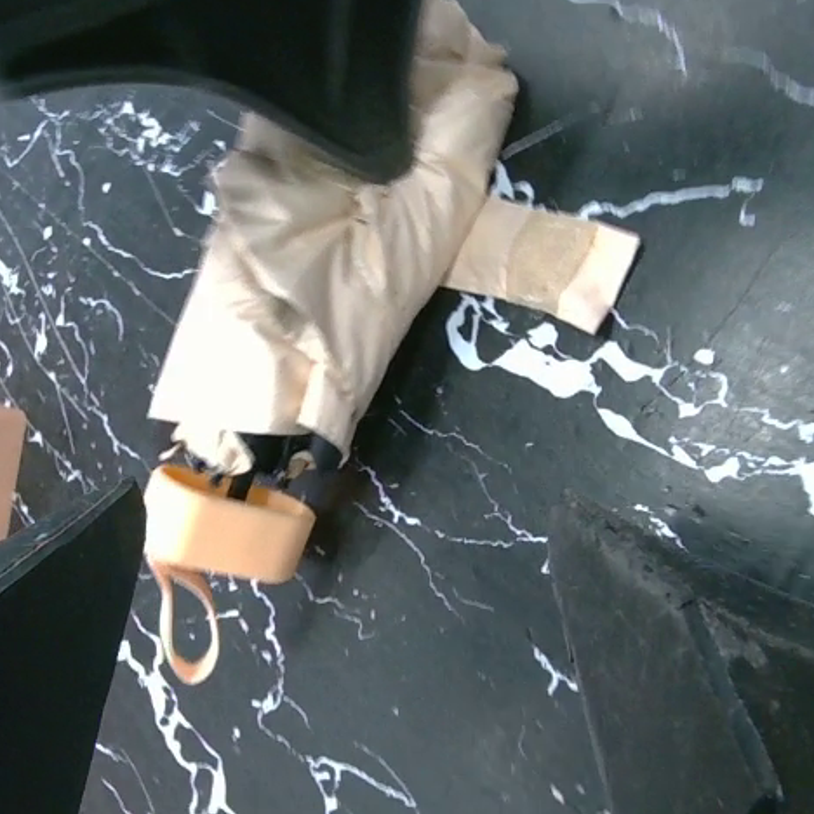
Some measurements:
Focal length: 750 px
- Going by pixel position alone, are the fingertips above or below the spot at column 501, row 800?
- Above.
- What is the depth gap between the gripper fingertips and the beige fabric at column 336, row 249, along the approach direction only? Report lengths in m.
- 0.082 meters.
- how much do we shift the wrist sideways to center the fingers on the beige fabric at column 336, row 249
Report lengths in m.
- Left: 0.002 meters.
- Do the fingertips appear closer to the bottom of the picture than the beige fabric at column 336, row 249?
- Yes.
